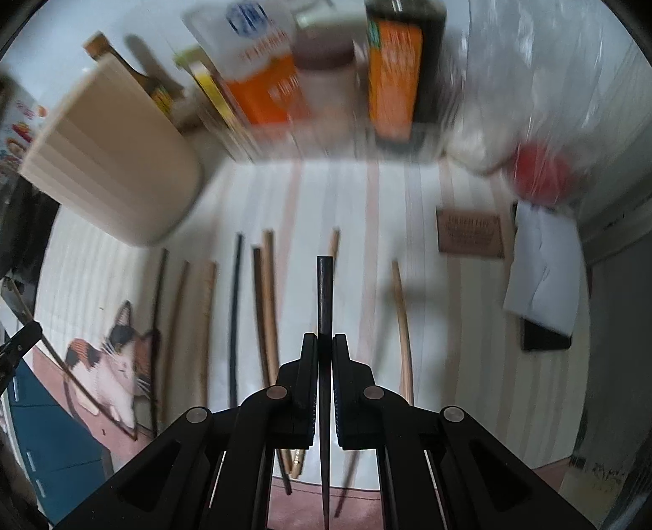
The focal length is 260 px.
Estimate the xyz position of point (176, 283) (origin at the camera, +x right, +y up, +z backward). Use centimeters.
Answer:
(-17.0, -2.0, -26.2)

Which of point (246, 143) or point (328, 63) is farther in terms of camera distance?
point (246, 143)

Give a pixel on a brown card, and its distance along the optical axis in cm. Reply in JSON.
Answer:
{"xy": [469, 233], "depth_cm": 23.8}

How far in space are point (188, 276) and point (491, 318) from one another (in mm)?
319

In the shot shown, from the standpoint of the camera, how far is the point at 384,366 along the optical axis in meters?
0.216

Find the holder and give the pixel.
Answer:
[111, 174]

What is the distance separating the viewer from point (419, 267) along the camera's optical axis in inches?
9.35

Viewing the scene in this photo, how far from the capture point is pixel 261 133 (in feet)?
0.812

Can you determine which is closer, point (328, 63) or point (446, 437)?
point (446, 437)

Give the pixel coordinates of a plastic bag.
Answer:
(536, 115)

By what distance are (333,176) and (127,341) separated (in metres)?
0.320

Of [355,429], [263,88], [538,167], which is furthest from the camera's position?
[263,88]

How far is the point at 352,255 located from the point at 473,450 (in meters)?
0.211

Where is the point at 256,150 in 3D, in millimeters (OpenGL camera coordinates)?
(-80, 133, -274)

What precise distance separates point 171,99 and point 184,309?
14.24 inches

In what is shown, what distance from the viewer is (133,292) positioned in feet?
0.867

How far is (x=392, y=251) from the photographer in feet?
0.807

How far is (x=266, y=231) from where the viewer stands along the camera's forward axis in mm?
267

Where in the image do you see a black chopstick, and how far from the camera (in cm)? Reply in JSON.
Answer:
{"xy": [325, 292], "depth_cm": 10.8}

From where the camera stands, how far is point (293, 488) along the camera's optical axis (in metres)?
0.166

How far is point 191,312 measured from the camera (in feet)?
0.818
